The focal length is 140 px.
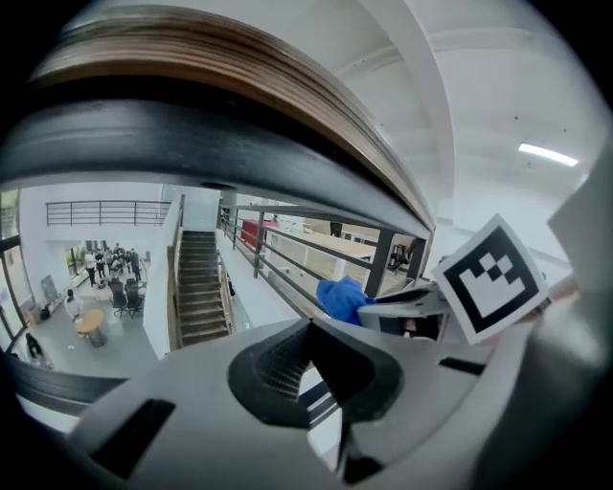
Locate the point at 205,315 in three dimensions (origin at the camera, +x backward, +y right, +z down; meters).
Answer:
(-3.074, -2.692, 1.791)

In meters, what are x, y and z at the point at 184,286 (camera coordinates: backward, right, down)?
(-3.191, -3.448, 1.111)

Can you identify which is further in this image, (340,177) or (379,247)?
(379,247)

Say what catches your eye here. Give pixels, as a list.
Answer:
- ceiling strip light [548, 153]

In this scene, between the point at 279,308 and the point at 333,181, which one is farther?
the point at 279,308

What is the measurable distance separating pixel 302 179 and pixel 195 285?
4721mm

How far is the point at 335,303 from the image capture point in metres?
0.22

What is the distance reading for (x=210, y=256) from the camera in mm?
4235

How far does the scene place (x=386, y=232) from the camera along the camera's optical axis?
56.5 cm

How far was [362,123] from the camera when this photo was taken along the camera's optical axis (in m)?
0.14

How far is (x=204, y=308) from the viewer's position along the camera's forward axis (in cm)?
316.3

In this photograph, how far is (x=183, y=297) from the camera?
9.859ft

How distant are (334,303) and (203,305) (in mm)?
4383

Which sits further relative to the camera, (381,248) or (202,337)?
(202,337)

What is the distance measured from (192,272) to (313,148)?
4955 millimetres

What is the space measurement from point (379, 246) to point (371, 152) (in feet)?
1.69

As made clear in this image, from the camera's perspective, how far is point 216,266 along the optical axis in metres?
4.14

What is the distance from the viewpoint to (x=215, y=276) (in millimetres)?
3910
